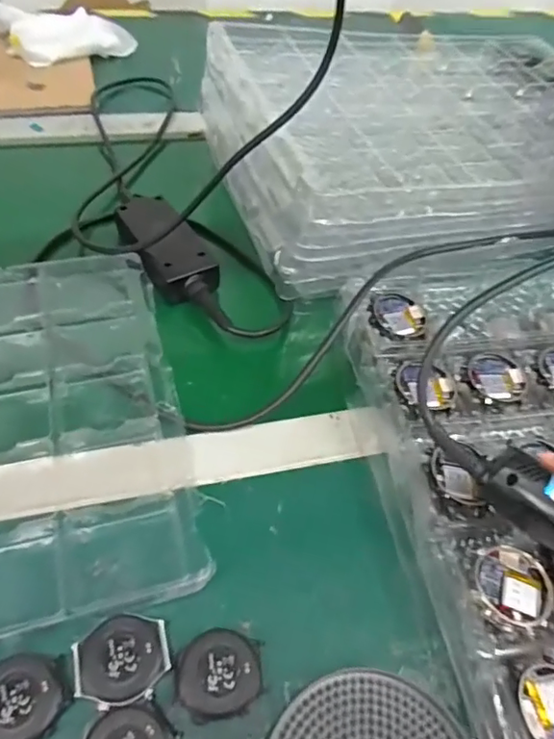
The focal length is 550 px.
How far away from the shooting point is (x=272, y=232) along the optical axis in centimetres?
46.7

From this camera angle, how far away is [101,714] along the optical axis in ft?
0.951

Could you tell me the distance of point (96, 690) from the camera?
29.5cm

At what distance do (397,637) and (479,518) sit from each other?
0.301 feet

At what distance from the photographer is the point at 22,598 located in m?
0.327

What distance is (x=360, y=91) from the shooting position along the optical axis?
0.545 m

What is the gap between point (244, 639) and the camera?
31.6 cm

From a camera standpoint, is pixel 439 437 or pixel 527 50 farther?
pixel 527 50

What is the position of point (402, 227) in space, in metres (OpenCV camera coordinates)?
(0.108, -0.122, 0.470)

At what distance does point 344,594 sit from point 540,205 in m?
0.393

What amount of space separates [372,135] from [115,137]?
0.961ft

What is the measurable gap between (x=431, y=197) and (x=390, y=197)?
0.162 feet

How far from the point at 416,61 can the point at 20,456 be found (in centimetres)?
57.0

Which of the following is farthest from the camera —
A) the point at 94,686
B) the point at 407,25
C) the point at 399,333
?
the point at 407,25

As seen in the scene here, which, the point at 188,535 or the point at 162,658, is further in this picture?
the point at 188,535

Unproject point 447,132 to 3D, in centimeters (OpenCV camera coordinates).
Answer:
(16.2, -22.5, 51.9)

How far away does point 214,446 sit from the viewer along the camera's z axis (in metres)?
0.395

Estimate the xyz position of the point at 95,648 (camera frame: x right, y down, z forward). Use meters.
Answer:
(-0.101, 0.156, 0.306)

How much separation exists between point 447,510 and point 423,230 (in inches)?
9.89

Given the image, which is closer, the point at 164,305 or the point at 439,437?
the point at 439,437

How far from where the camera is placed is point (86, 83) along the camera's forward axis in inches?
26.01

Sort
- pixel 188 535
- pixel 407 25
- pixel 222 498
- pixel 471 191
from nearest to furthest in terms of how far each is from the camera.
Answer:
1. pixel 188 535
2. pixel 222 498
3. pixel 471 191
4. pixel 407 25

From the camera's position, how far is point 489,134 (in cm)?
53.5
